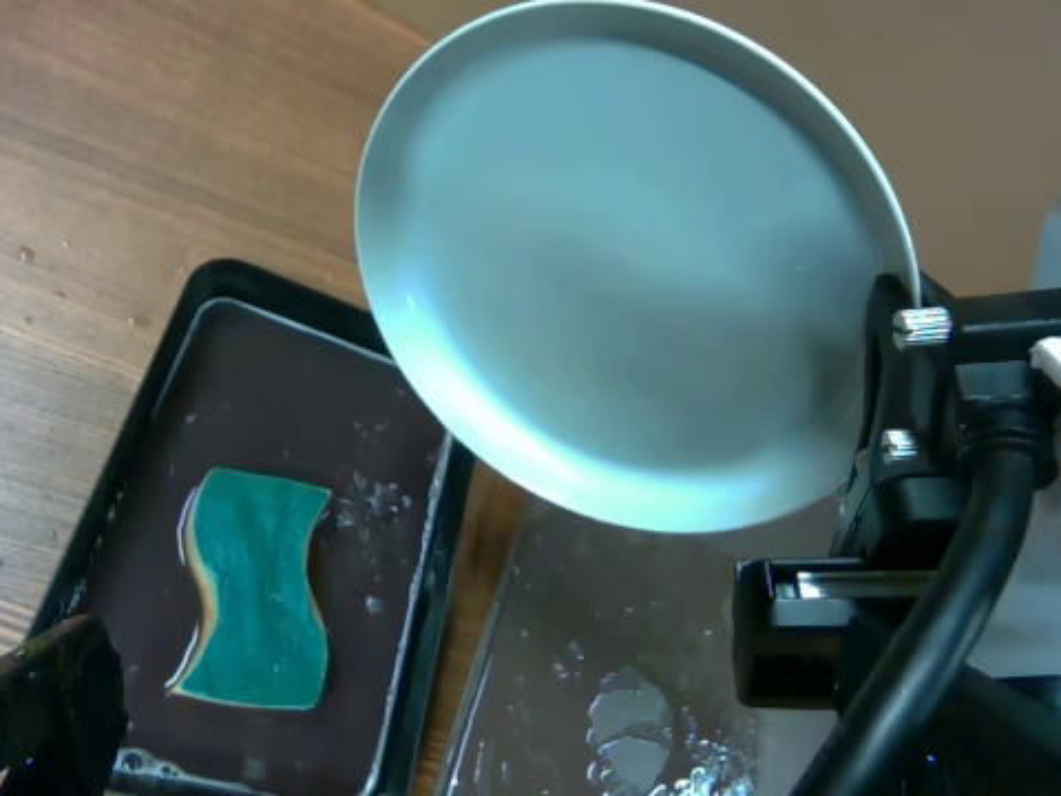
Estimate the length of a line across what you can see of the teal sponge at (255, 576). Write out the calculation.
Real size ≈ 11.6 cm
Edge pixels: (244, 705), (265, 474)
Size in pixels = √((265 − 244)² + (705 − 474)²) = 232 px
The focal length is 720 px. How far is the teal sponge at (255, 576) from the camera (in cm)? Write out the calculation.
Depth = focal length × real size / size in pixels = 720 × 11.6 / 232 = 36.0 cm
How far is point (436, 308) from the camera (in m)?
0.283
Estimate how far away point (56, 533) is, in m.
0.362
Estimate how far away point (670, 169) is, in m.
0.207
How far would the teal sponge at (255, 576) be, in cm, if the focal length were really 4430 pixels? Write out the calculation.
Depth = focal length × real size / size in pixels = 4430 × 11.6 / 232 = 221.5 cm
